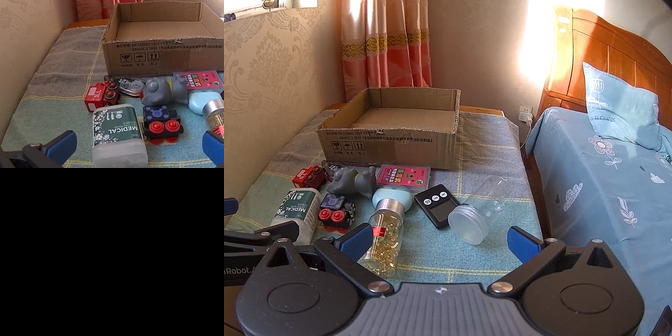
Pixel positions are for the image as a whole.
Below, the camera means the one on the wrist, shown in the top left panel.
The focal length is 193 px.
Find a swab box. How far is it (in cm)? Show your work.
Position in the image: (118, 129)
Endpoints: (92, 142), (142, 135)
Size in the image = √((142 - 92)² + (142 - 135)²) = 50 px
Real size ≈ 6.1 cm
Depth = focal length · real size / size in the image = 193 · 6.1 / 50 = 23.5 cm
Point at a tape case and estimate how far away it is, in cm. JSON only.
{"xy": [130, 85], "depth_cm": 33.8}
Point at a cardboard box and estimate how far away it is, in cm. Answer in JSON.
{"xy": [169, 54], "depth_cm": 33.7}
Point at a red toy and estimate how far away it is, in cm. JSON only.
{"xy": [102, 95], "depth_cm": 29.8}
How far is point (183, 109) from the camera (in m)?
0.305
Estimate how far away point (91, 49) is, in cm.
45.0
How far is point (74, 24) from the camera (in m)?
0.591
